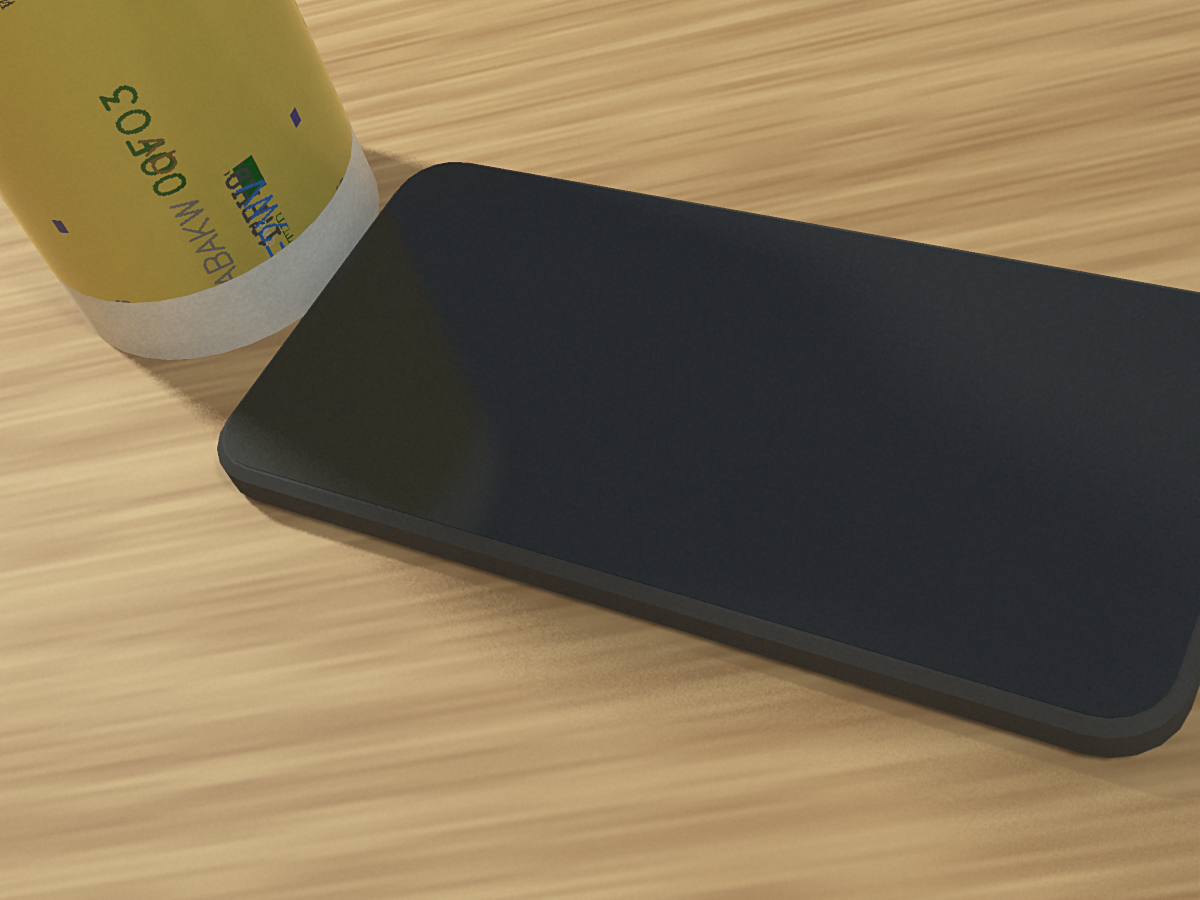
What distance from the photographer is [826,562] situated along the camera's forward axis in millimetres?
233

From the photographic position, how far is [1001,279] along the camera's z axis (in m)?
0.26

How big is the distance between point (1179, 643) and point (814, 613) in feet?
0.15

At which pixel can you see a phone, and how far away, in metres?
[766,441], 0.249 metres

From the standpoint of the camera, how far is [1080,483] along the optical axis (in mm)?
231

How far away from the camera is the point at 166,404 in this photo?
11.67 inches

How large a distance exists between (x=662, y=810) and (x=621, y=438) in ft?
0.19

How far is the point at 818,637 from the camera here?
22.6 centimetres

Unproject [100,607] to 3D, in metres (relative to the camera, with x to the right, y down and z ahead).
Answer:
(-0.079, 0.025, 0.271)

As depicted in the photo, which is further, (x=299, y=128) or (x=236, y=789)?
(x=299, y=128)

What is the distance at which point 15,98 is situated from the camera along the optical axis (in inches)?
10.13

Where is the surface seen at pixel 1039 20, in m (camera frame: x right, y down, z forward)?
(0.079, -0.077, 0.305)

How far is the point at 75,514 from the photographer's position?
285 mm

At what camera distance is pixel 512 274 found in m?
0.28

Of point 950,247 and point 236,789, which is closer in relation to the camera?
point 236,789

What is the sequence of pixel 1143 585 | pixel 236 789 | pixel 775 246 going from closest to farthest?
1. pixel 1143 585
2. pixel 236 789
3. pixel 775 246

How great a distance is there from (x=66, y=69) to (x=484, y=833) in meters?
0.13

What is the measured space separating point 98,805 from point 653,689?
0.08 meters
